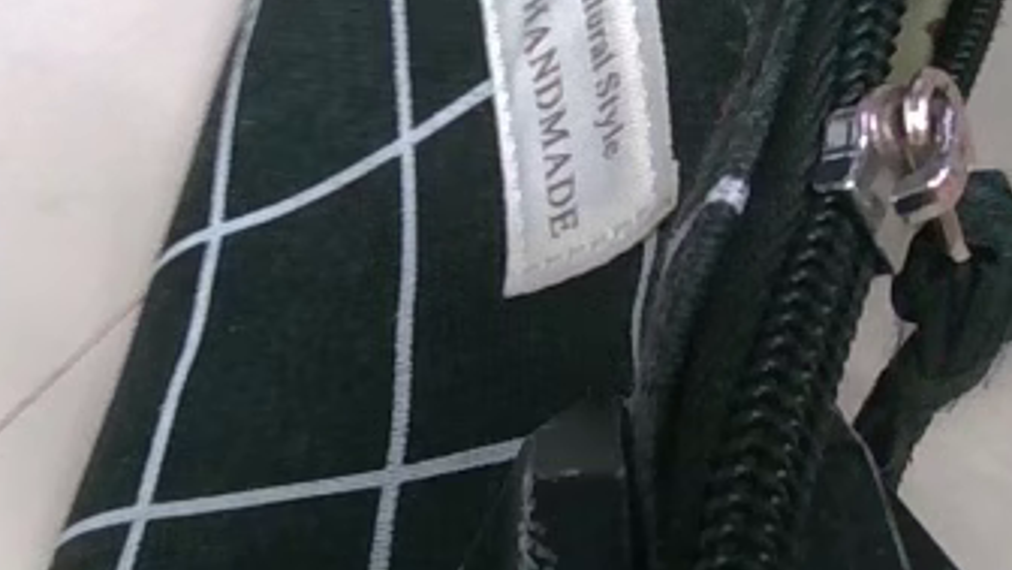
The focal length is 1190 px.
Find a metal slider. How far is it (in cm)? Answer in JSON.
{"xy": [899, 152], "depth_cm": 7.4}
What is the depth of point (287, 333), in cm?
14.9
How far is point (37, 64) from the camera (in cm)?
21.5
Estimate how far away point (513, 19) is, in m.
0.136
